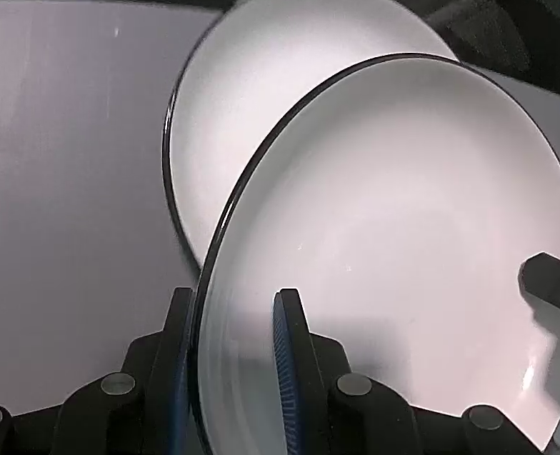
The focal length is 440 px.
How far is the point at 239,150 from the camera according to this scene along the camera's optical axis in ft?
0.584

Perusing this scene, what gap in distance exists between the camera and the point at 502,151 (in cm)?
15.0

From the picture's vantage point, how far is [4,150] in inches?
6.26

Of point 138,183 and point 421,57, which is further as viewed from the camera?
point 138,183

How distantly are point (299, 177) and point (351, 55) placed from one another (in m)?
0.095

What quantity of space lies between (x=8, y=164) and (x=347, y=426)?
165 mm

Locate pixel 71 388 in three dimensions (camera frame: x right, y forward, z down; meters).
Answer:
(-0.088, 0.166, 0.072)

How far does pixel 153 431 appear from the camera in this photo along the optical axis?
70mm

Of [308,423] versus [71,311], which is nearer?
[308,423]

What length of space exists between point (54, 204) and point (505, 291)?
18.9 centimetres

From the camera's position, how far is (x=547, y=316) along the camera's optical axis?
0.159 metres

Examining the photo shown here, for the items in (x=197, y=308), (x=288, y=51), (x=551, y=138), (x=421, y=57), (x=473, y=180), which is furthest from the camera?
(x=551, y=138)

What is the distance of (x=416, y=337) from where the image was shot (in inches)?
5.84

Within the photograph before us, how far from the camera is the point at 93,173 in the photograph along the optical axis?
17.5 centimetres

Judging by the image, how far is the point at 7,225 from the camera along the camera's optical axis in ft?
0.522

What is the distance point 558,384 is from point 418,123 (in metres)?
0.131

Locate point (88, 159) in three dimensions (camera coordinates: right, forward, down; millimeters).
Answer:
(-82, 174, -28)

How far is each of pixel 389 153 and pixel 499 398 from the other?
106mm

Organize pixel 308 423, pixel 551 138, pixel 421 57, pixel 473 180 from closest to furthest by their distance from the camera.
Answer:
pixel 308 423
pixel 421 57
pixel 473 180
pixel 551 138

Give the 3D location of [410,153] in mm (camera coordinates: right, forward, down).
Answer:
(45, 143, -24)

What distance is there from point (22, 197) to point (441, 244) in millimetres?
168

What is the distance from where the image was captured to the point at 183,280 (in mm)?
189

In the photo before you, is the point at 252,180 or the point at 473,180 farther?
the point at 473,180
